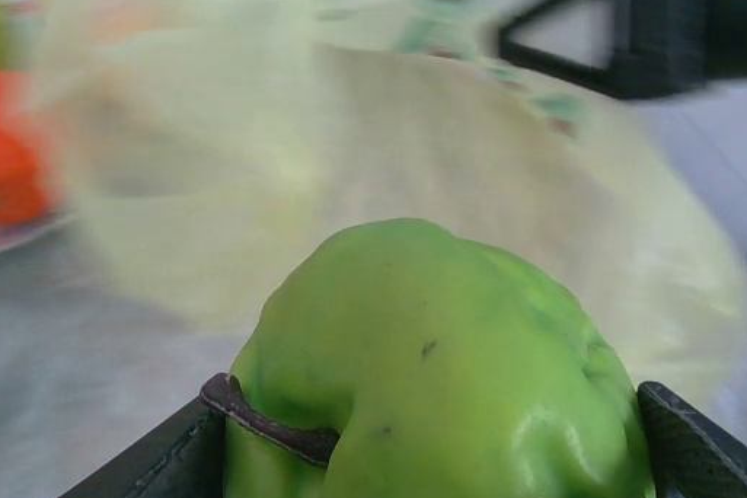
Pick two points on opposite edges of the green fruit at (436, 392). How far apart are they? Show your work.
Real size ~ 6.1 cm
Opposite edges: (243, 392), (634, 392)
Apparent size = 634 - 243 = 391 px
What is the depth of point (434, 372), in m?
0.071
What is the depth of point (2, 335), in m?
0.238
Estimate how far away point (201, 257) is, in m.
0.300
